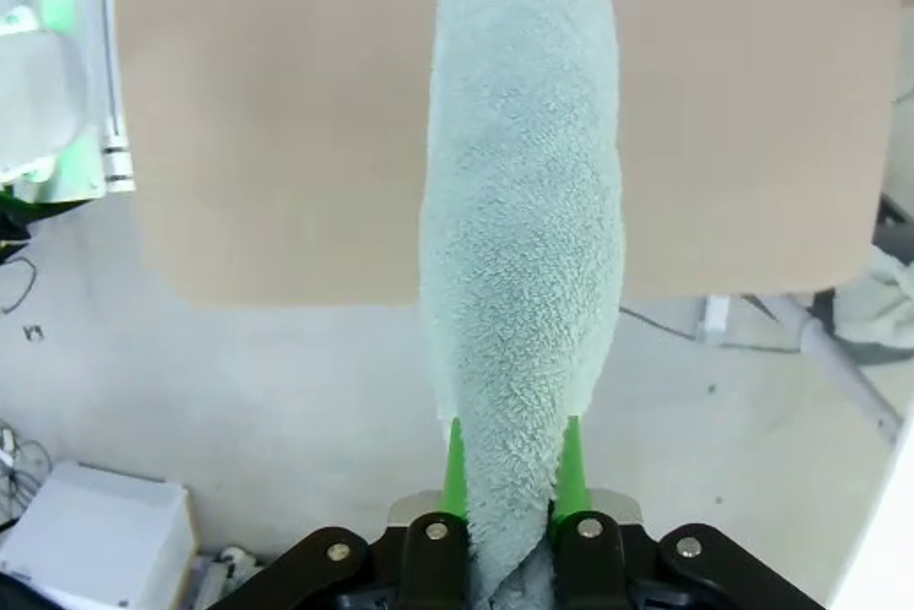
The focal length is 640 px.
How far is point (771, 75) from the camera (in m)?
0.426
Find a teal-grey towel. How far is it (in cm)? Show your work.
Location: (522, 207)
Edges: (421, 291), (619, 291)
Apparent size = 619 − 421 = 198 px
True size ≈ 4.6 cm
Depth = focal length × true size ÷ apparent size = 640 × 4.6 ÷ 198 = 14.9 cm
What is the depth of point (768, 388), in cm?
161.5
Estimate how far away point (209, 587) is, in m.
1.583
